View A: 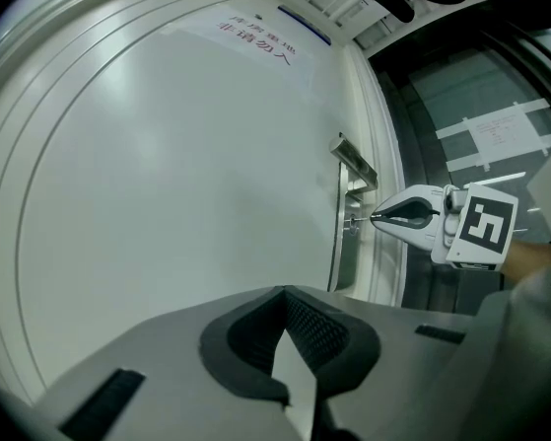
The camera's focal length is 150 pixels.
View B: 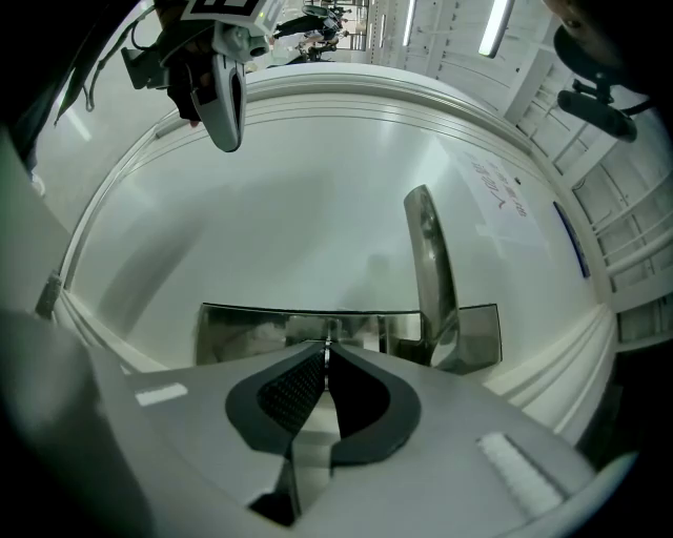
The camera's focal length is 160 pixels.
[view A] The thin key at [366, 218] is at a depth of 28 centimetres.
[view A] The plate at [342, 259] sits 24 centimetres from the camera.
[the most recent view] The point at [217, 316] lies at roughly 13 centimetres from the camera.
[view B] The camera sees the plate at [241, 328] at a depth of 13 centimetres.
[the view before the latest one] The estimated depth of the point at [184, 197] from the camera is 14 centimetres.
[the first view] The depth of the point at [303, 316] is 8 centimetres.
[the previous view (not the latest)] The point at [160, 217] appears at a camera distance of 13 centimetres.
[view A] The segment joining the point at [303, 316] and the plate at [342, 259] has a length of 19 centimetres.
